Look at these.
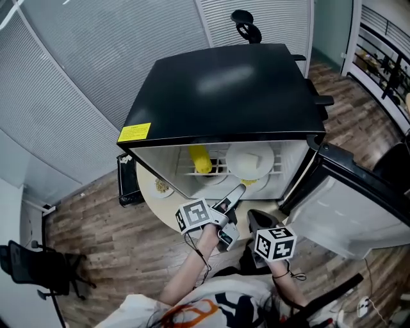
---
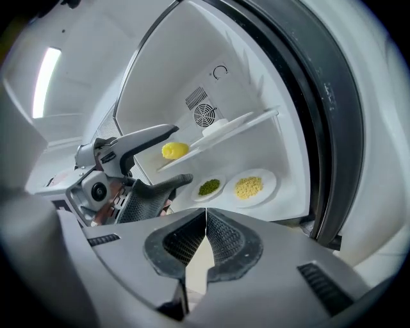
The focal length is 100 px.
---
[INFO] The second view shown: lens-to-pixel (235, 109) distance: 10.5 inches
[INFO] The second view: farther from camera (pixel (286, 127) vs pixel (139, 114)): Pixel (139, 114)
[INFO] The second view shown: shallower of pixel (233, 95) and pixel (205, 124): Pixel (233, 95)
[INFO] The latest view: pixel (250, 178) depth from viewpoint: 10.3 inches
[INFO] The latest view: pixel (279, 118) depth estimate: 4.3 inches
